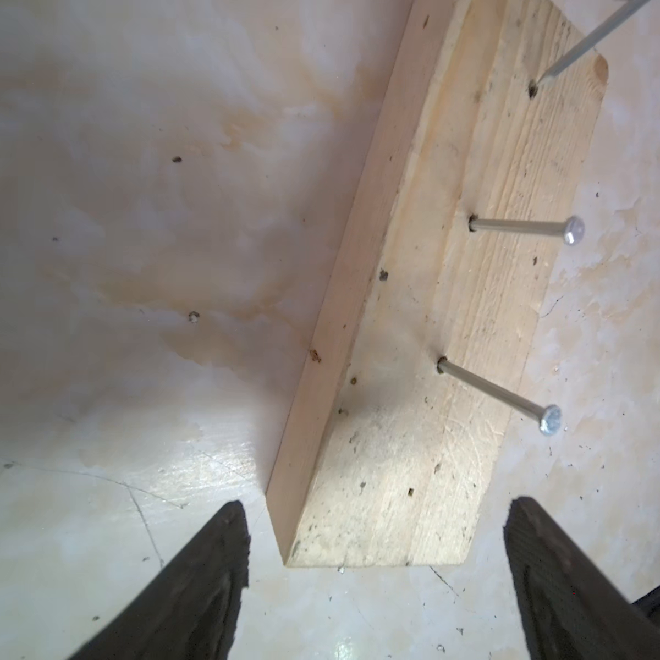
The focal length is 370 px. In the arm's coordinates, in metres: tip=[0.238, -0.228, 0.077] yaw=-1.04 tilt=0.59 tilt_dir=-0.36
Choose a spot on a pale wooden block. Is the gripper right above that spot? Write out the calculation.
Pale wooden block: pixel (393, 436)
Where the gripper would land: (334, 472)
Gap right in the picture ≈ 0.022 m
Gap up in the picture ≈ 0.008 m
Picture right, in the arm's axes = (cos(yaw), sin(yaw)) = (cos(-1.04), sin(-1.04)) = (0.506, -0.862)
Picture up, in the arm's axes = (-sin(yaw), cos(yaw)) = (0.862, 0.506)
Move = gap right × picture right + gap up × picture up = 0.022 × (0.506, -0.862) + 0.008 × (0.862, 0.506) = (0.018, -0.015) m
Goal = tip + move = (0.238, -0.228) + (0.018, -0.015) = (0.256, -0.243) m
Length of the move = √(0.018² + (-0.015)²) = 0.023 m
Lined up (within 0.02 m)? 0.023 ≥ 0.02, so no
